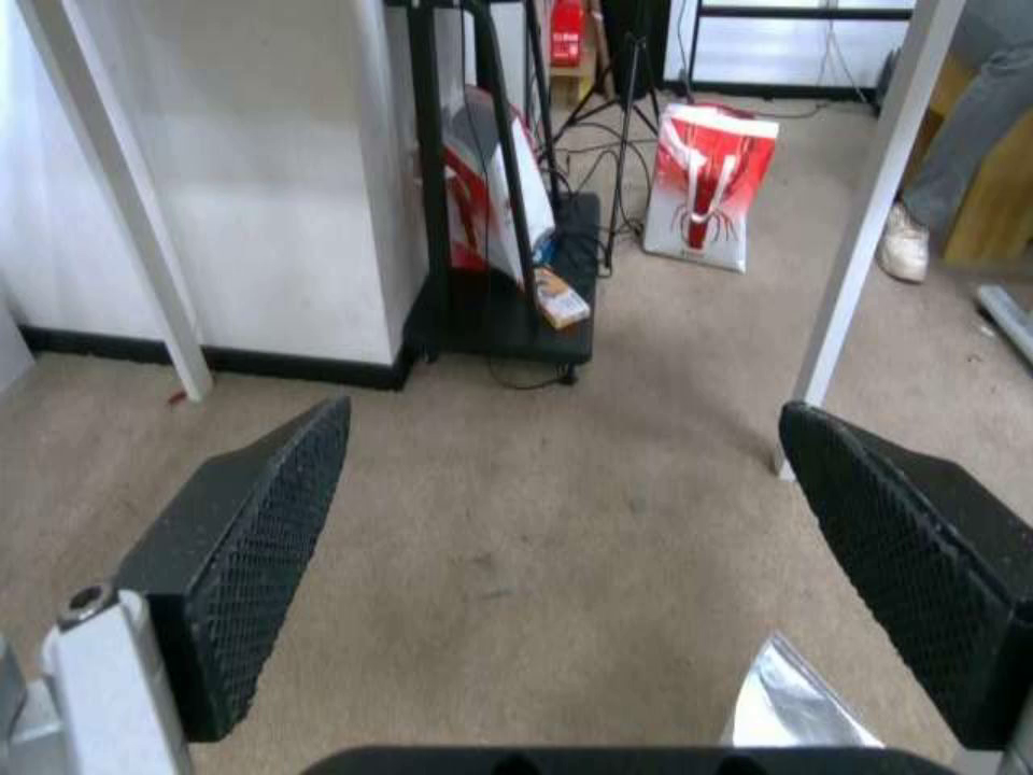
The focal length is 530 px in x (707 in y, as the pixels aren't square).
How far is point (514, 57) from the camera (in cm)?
156.1
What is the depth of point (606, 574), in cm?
85.6
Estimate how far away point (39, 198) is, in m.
1.06
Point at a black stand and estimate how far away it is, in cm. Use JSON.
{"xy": [479, 313], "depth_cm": 120.4}
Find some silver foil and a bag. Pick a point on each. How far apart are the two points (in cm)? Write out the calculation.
Silver foil: at (805, 714), depth ≈ 43.3 cm
Bag: at (716, 152), depth ≈ 136.4 cm
Gap across the image ≈ 72.5 cm
Depth gap = 136.4 − 43.3 = 93.1 cm
Distance = √(gap across the image² + depth gap²) = √(72.5² + 93.1²) = 118.0 cm
